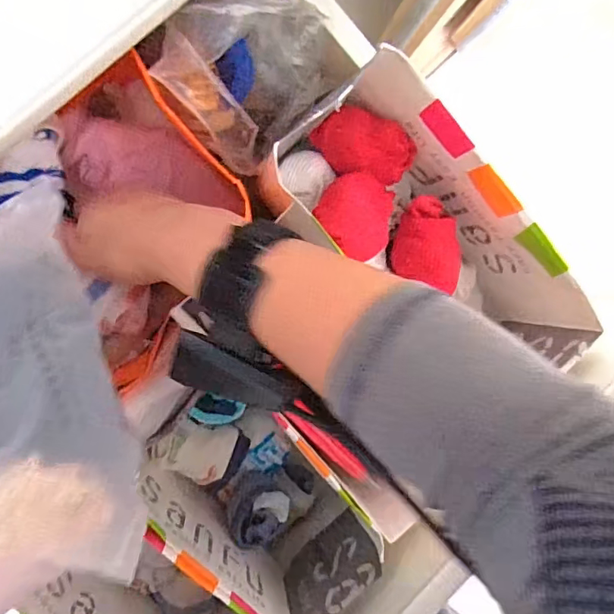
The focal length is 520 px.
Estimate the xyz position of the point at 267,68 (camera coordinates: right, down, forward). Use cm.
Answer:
(-3.0, -17.9, 38.9)

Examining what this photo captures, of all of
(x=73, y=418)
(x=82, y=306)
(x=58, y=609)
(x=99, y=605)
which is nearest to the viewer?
(x=73, y=418)

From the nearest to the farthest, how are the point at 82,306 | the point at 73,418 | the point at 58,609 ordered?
the point at 73,418, the point at 82,306, the point at 58,609

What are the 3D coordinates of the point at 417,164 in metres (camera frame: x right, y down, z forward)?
(0.092, -0.119, 0.431)

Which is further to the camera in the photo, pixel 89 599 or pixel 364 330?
pixel 89 599

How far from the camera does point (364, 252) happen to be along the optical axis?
0.387 meters

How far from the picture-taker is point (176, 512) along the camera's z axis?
0.373 meters

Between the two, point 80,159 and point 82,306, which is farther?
point 80,159

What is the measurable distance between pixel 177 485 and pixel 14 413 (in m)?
0.229

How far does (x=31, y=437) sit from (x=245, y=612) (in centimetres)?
21.6

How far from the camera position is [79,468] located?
20.3cm

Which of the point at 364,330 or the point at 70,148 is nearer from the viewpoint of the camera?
the point at 364,330

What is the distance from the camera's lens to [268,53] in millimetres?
383

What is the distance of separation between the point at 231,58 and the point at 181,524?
322 millimetres

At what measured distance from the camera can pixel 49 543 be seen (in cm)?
18.9

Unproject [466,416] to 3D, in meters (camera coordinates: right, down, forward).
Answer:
(0.063, 0.043, 0.203)

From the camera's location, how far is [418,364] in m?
0.212

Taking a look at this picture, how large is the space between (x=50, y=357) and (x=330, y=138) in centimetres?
28.5

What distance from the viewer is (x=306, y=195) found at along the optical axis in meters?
0.422

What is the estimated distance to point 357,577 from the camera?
0.366 m

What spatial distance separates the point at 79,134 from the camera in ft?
1.342

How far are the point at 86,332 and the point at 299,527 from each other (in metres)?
0.309

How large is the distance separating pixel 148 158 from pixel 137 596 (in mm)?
357
